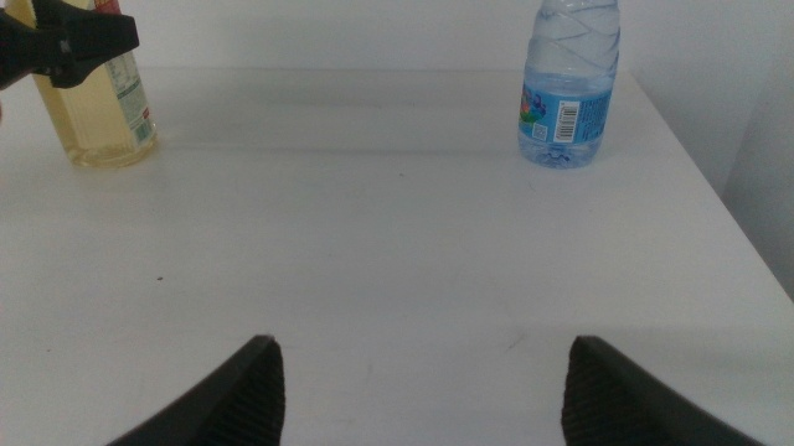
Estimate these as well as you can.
Where along the depth axis is the yellow bottle seen at x=101, y=118, counting from the camera?
Estimated at 421 mm.
What's the lateral misalignment of the yellow bottle seen at x=101, y=118 relative to the jaws?
Should be 228 mm left.
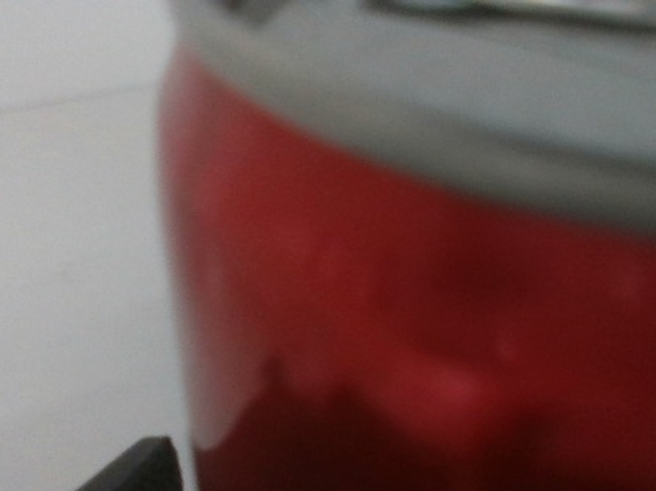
Where along the depth axis is the can seen at x=550, y=359, counting from the camera?
Estimated at 277 mm.
What's the lateral misalignment of the can seen at x=550, y=359 relative to the jaws?
Should be 58 mm right.
